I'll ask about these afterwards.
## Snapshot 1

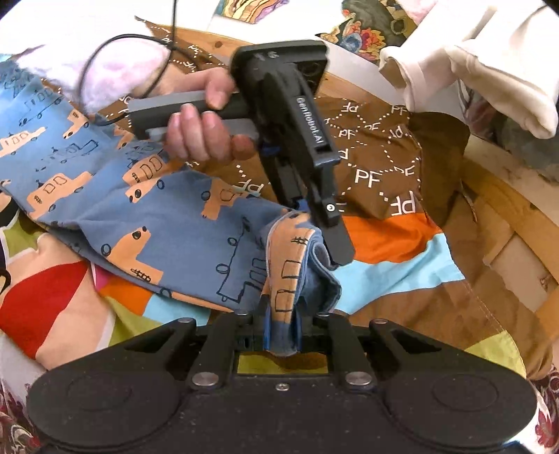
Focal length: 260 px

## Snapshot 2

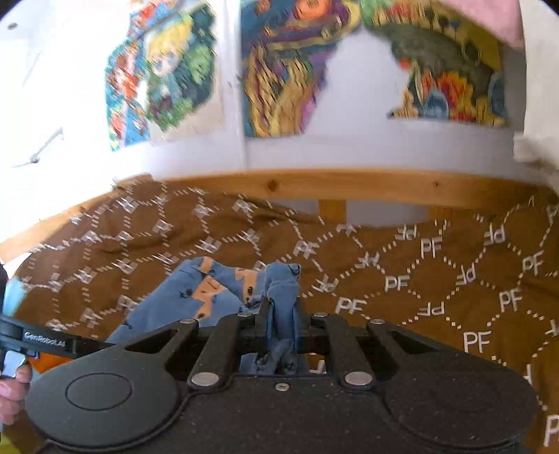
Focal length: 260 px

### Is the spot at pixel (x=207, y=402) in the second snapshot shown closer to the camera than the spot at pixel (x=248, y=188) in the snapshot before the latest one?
Yes.

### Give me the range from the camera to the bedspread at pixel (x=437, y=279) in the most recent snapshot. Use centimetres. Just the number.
29.5

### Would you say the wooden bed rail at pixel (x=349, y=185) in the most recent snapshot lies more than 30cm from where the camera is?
Yes.

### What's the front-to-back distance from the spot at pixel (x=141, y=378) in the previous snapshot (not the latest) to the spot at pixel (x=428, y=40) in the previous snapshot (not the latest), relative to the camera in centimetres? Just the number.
20.7

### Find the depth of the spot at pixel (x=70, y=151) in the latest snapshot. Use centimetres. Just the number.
85.2

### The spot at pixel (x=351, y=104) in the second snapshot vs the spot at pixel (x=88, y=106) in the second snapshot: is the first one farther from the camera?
No.

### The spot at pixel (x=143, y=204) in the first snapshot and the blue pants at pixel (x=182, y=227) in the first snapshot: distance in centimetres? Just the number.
4.5

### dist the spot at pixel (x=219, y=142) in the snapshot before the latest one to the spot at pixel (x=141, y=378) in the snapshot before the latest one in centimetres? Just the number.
18.6

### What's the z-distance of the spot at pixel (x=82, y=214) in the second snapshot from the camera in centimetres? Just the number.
40.7

